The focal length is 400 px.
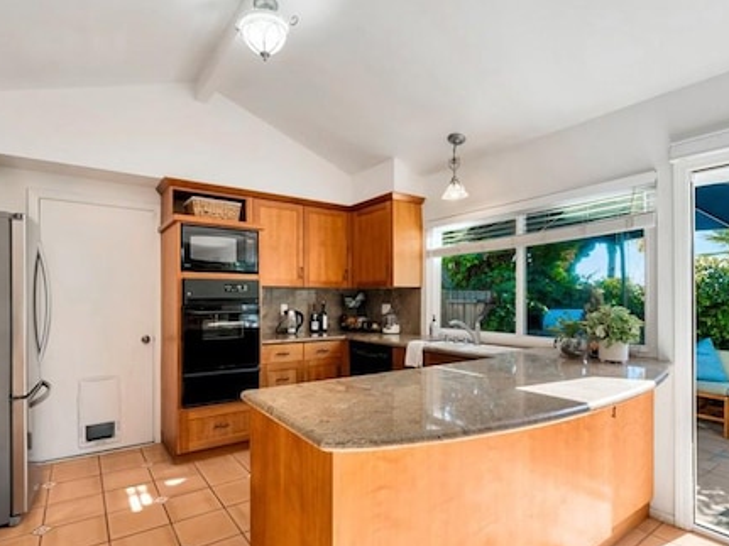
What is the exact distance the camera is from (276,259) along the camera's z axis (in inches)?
149

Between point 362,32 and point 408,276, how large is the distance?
2115 millimetres

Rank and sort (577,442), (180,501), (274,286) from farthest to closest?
(274,286) > (180,501) > (577,442)

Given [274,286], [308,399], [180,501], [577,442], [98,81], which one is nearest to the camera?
[308,399]

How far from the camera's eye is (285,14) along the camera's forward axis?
251 cm

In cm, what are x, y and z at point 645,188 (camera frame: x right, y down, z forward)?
(173, -52, 273)

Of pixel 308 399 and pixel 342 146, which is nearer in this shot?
pixel 308 399

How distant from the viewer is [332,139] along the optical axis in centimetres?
385

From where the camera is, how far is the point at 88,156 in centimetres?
289

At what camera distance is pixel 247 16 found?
1993 millimetres

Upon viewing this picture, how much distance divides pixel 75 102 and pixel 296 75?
1.66 metres

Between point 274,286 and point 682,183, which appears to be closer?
point 682,183

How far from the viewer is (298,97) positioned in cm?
339

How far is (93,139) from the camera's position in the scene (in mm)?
2921

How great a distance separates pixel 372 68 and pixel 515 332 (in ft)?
7.62

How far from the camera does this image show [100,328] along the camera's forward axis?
3196 millimetres

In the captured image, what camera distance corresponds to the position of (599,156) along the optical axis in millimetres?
2923

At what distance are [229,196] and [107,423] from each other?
221cm

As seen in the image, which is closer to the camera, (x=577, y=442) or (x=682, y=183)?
(x=577, y=442)

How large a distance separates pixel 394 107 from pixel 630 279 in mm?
2063

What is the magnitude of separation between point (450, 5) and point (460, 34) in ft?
0.68

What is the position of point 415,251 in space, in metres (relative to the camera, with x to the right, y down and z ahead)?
(0.47, -0.20, 4.08)

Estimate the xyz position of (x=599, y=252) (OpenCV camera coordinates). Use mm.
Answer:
(1613, -130, 2992)
